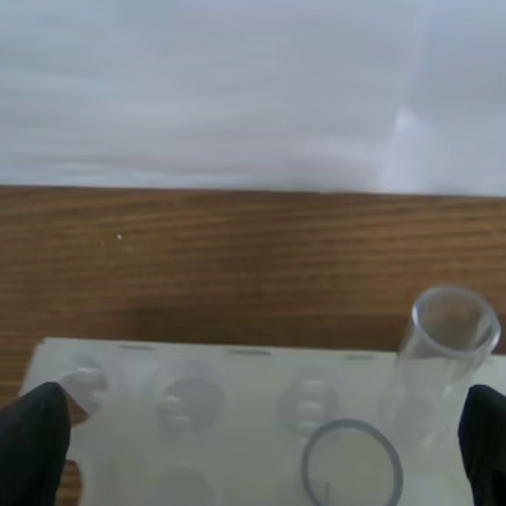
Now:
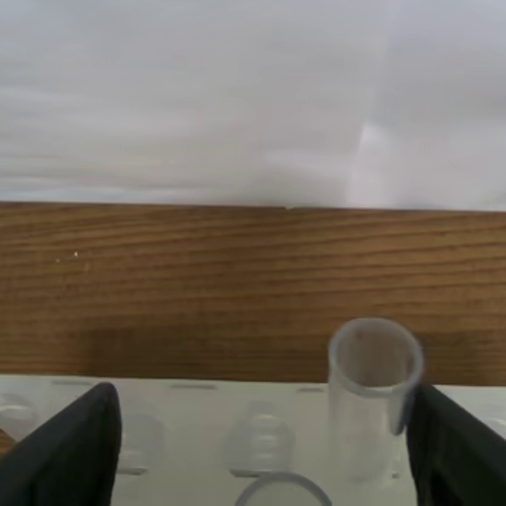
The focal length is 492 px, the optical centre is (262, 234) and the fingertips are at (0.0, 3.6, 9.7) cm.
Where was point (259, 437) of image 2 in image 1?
[305, 404]
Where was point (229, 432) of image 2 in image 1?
[280, 397]
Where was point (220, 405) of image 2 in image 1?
[273, 370]
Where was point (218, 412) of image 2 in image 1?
[272, 378]
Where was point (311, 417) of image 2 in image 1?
[356, 385]
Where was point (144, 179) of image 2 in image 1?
[183, 165]
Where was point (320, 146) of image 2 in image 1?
[354, 133]
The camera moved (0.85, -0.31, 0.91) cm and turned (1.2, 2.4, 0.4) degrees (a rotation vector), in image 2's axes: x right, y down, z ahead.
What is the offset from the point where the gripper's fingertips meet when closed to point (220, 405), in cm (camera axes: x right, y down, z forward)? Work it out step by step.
Same point in image 1: (273, 370)
Lens distortion: small
Corrected for the turn = (273, 370) rotated by (-1.2, -2.4, -0.4) degrees = (253, 381)
Parallax in x = 253 - 220 = 33 px
Pixels from centre = 253 - 262 = -9 px
Depth = (focal length * move right - pixels from centre * move ahead) / parallax = (492 * 0.85 - (-9) * 0.91) / 33 = (418.2 - (-8.19)) / 33 = 426.39 / 33 = 12.9 cm
Right of the camera = (x - centre x) * depth / focal length = (220 - 262) * 12.9 / 492 = -1.1 cm
Down from the camera = (y - centre y) * depth / focal length = (405 - 234) * 12.9 / 492 = 4.5 cm
Offset = (right, down, depth) - fingertips = (-1.1, 4.5, 12.9) - (0.0, 3.6, 9.7) = (-1.1, 0.9, 3.2) cm
Between the fingers? no
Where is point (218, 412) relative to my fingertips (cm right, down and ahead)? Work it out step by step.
Same point in image 1: (272, 378)
Lens distortion: small
Corrected for the turn = (272, 378) rotated by (-1.2, -2.4, -0.4) degrees = (252, 389)
Parallax in x = 252 - 218 = 34 px
Pixels from centre = 252 - 262 = -10 px
Depth = (focal length * move right - pixels from centre * move ahead) / parallax = (492 * 0.85 - (-10) * 0.91) / 34 = (418.2 - (-9.1)) / 34 = 427.3 / 34 = 12.6 cm
Right of the camera = (x - centre x) * depth / focal length = (218 - 262) * 12.6 / 492 = -1.1 cm
Down from the camera = (y - centre y) * depth / focal length = (412 - 234) * 12.6 / 492 = 4.6 cm
Offset = (right, down, depth) - fingertips = (-1.1, 4.6, 12.6) - (0.0, 3.6, 9.7) = (-1.1, 1.0, 2.9) cm
Between the fingers? no
